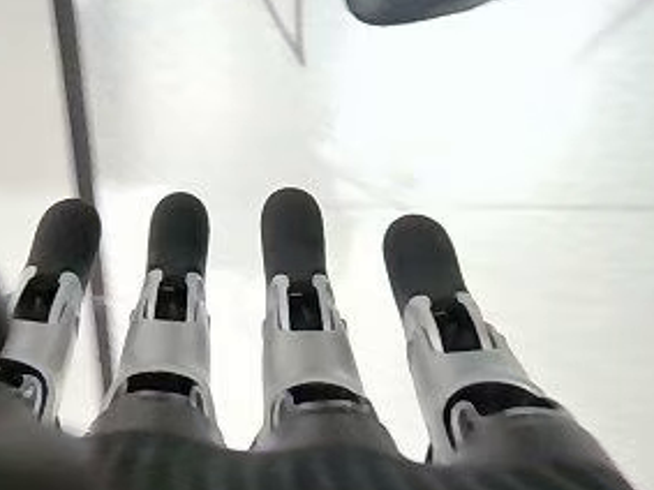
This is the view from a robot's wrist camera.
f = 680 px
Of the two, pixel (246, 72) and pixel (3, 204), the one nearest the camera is pixel (3, 204).
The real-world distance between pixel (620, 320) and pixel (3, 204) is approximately 19.7 inches.
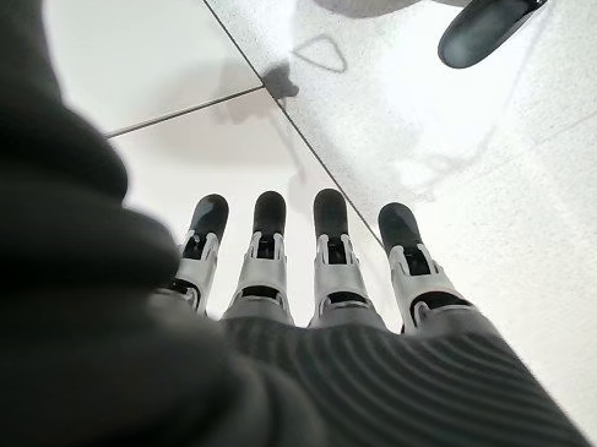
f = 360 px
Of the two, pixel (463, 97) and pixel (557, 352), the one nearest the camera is pixel (463, 97).
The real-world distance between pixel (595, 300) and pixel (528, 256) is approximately 4.9 inches.
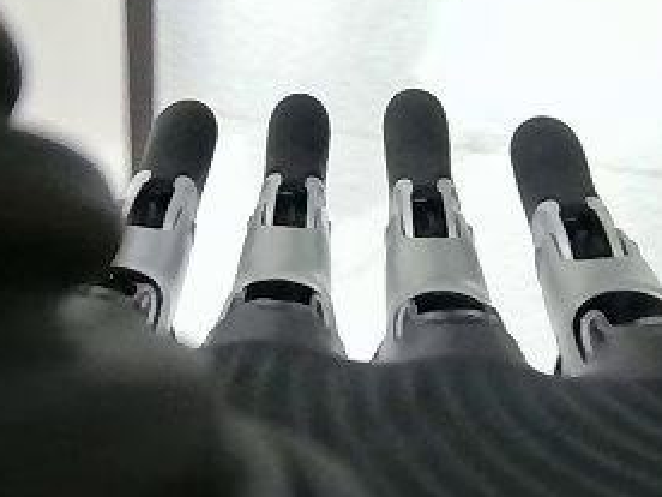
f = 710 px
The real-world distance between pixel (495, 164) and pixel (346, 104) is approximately 5.1 inches.
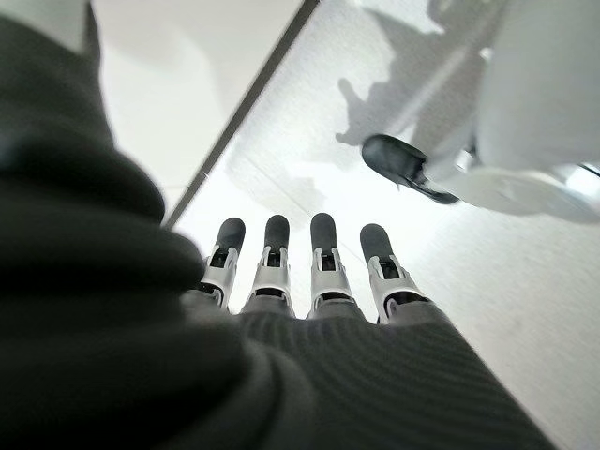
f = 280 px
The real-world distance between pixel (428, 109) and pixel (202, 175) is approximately 18.1 inches.
